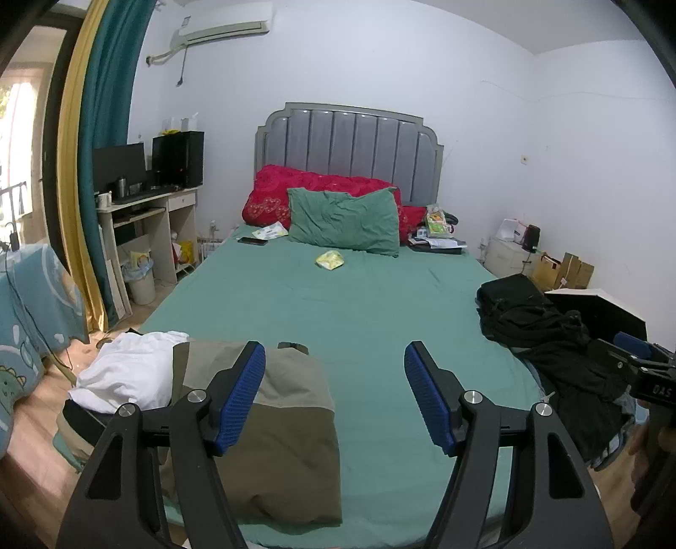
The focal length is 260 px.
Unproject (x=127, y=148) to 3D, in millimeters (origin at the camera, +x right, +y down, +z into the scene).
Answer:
(-1379, -857, 1176)

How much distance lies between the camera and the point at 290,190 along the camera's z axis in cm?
148.5

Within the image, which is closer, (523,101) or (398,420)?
(398,420)

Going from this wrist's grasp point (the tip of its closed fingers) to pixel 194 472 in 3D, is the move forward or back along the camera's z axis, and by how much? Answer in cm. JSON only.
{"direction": "back", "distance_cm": 8.1}

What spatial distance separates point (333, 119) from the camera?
164.4 cm

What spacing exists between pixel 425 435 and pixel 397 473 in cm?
10.5

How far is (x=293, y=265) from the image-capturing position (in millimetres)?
1107

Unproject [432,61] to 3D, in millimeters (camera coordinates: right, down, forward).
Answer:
(789, -1715, 1448)

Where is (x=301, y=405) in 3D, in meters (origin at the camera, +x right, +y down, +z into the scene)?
(-0.054, 0.213, 0.389)

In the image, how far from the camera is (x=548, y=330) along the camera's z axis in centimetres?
56.0

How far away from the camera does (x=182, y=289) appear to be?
0.826 metres

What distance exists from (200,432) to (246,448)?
0.332m

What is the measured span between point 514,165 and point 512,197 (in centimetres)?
30.5

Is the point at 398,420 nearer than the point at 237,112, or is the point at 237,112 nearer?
the point at 398,420

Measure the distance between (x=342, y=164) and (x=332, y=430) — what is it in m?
1.781

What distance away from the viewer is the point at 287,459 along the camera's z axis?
1.003 feet

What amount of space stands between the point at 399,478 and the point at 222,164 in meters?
2.105

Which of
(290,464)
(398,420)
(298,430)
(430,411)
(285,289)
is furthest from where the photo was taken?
(285,289)

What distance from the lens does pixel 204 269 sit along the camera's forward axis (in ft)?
3.247

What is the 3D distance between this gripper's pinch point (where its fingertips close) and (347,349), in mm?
545

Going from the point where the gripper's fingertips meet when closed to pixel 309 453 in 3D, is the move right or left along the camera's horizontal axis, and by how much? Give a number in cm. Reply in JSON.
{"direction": "left", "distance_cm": 3.6}

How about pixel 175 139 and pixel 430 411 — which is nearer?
pixel 430 411

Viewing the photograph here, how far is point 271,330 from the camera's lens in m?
0.694

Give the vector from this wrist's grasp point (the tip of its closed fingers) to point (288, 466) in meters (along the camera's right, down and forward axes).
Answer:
(-0.064, 0.237, 0.165)

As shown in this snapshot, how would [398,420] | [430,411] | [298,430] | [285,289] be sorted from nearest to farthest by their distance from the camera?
[430,411]
[298,430]
[398,420]
[285,289]

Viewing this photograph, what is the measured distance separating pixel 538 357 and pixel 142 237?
2233mm

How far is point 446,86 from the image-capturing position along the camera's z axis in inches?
60.79
